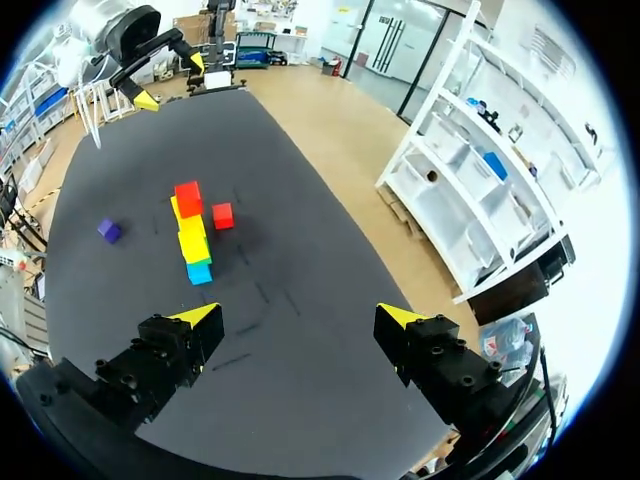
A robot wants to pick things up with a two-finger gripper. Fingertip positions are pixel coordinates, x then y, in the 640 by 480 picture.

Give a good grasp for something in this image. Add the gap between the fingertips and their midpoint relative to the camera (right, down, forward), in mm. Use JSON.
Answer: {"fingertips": [[174, 253], [204, 195]], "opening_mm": 89, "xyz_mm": [-143, -13, 232]}

